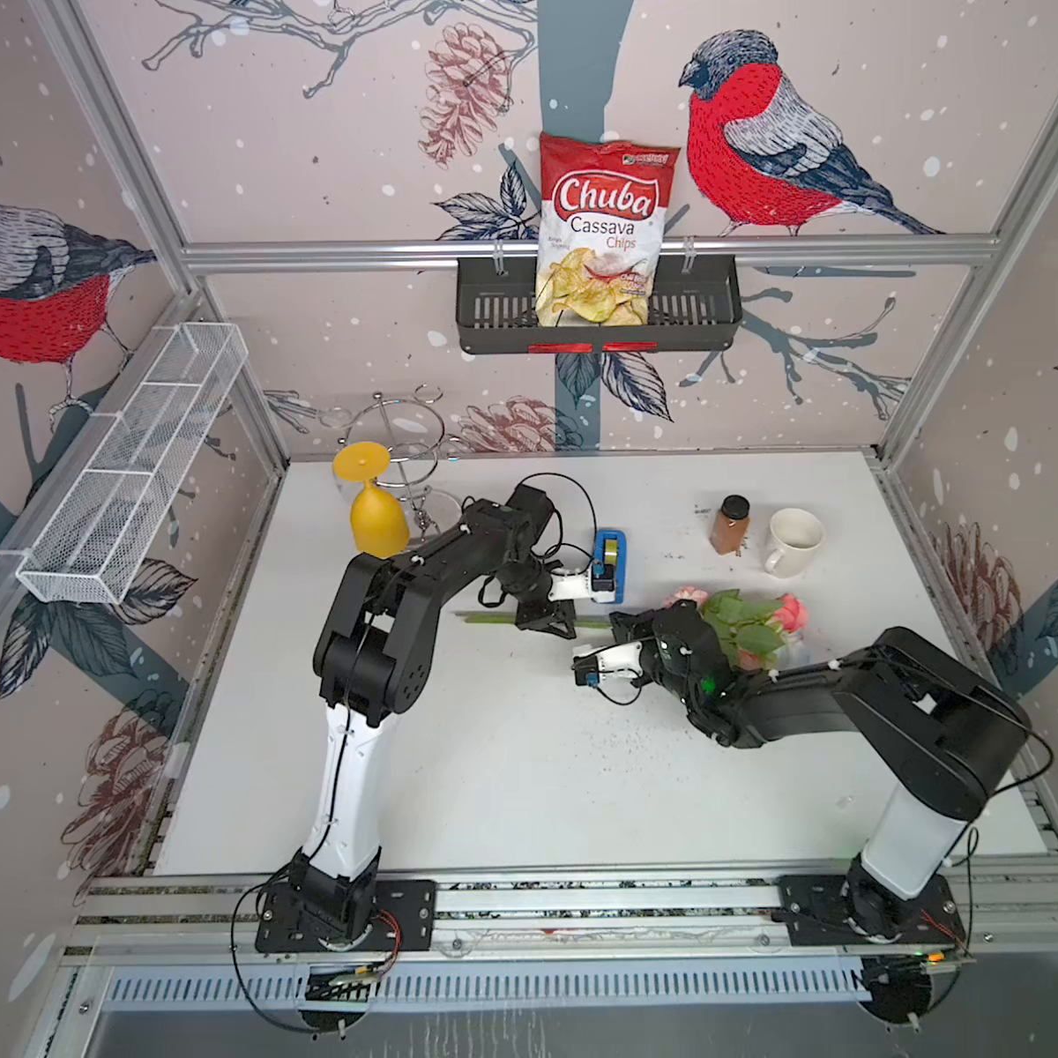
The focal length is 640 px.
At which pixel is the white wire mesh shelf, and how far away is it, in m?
(91, 541), 0.717 m
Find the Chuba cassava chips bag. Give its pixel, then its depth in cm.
(600, 205), 84.4 cm
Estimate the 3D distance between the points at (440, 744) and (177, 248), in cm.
80.1
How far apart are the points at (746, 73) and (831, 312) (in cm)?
40.1
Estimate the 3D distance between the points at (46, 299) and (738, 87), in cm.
87.3
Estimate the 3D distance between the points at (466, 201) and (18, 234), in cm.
53.1
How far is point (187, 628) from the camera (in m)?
0.986
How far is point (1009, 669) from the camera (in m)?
0.957
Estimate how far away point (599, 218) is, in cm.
84.7
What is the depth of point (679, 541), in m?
1.105
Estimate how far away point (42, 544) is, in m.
0.663
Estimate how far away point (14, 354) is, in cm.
68.3
